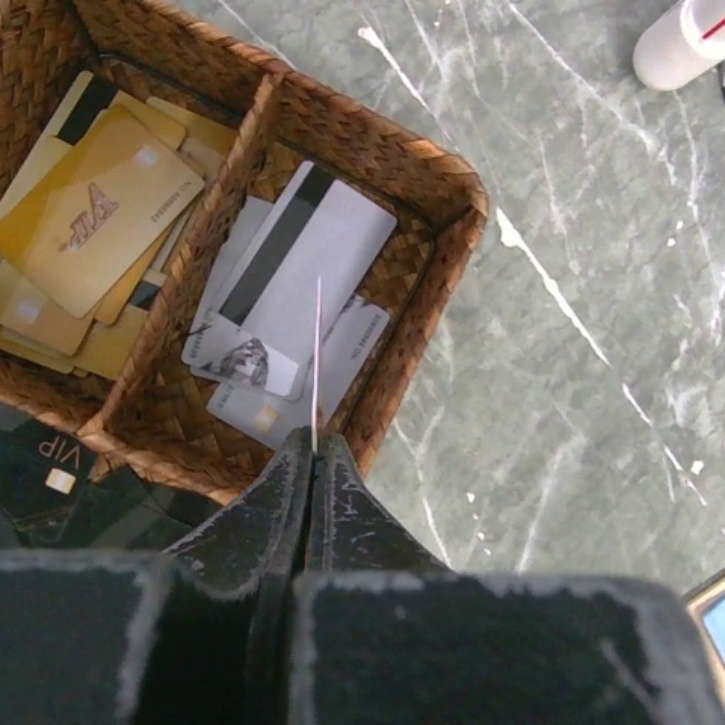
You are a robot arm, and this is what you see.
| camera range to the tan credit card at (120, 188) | 29.5 cm. |
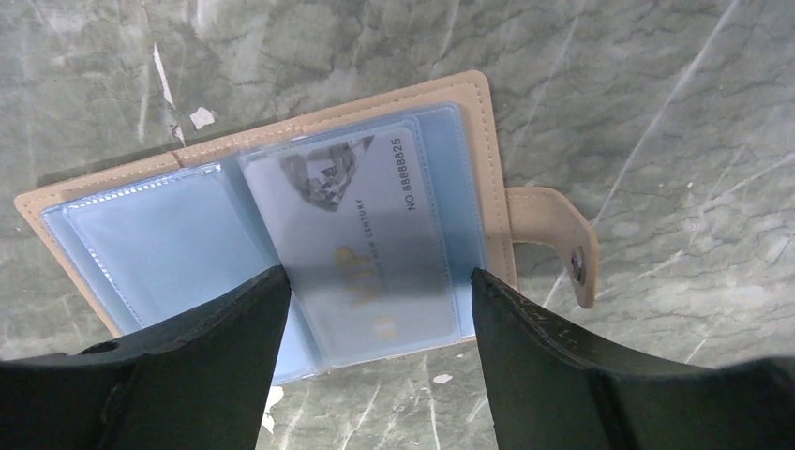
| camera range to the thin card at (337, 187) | 13.6 cm. |
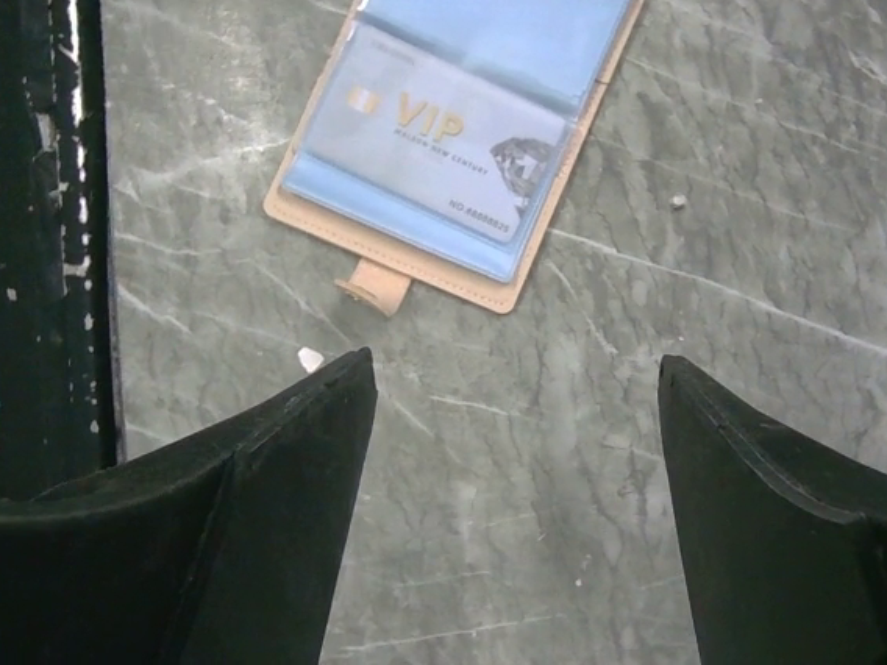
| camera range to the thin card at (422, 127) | 26.2 cm. |
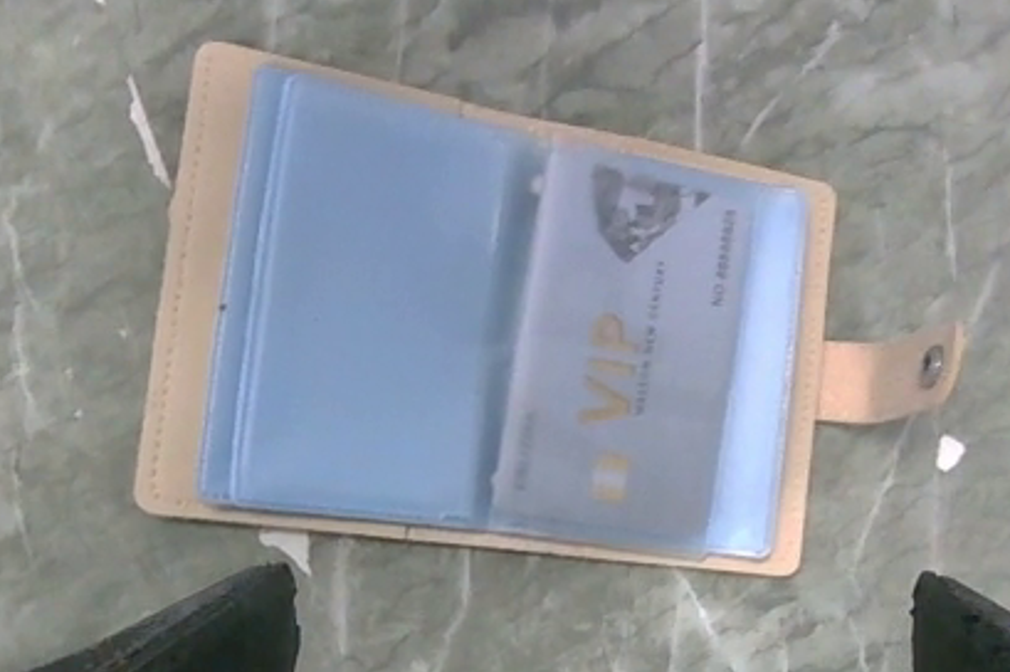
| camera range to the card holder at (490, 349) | 25.3 cm. |
